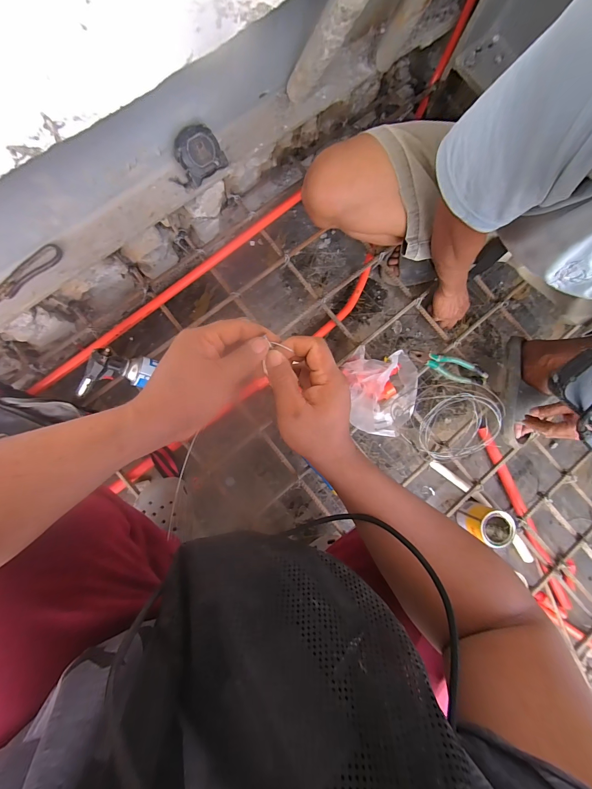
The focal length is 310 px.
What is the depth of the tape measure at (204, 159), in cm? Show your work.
Endpoints: (184, 127), (210, 176)
True size: about 10.8 cm
Size in pixels = sqrt((210 - 184)^2 + (176 - 127)^2) = 55 px
Distance from the camera = focal length * true size / size in pixels = 310 * 10.8 / 55 = 60.9 cm
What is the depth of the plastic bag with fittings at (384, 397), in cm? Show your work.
Endpoints: (363, 346), (363, 432)
True size: about 20.0 cm
Size in pixels = 432 - 346 = 86 px
Distance from the camera = focal length * true size / size in pixels = 310 * 20.0 / 86 = 72.1 cm
